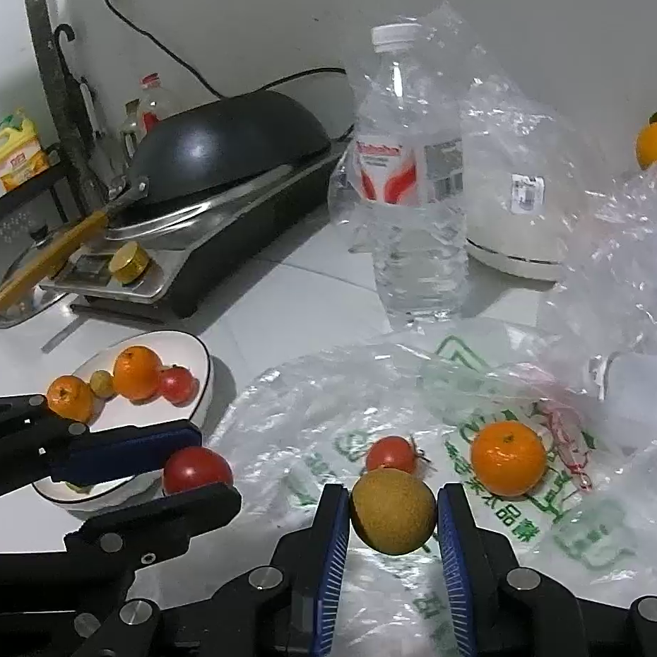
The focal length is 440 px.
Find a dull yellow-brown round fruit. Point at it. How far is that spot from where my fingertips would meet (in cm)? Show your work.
Where the fingertips would meet: pixel (395, 500), depth ≈ 12.9 cm
Dull yellow-brown round fruit: pixel (391, 504), depth ≈ 11.4 cm
Ahead = object depth − fingertip depth = 11.4 − 12.9 = -1.5 cm
Right of the fingertips ≈ -0.1 cm
Down from the fingertips ≈ -0.3 cm
Distance = √(ahead² + right² + down²) = √((-1.5)² + (-0.1)² + (-0.3)²) = 1.5 cm
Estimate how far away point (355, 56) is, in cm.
51.4
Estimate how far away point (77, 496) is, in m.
0.24
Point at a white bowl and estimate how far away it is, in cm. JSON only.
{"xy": [179, 348], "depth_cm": 32.8}
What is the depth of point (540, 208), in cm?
33.2
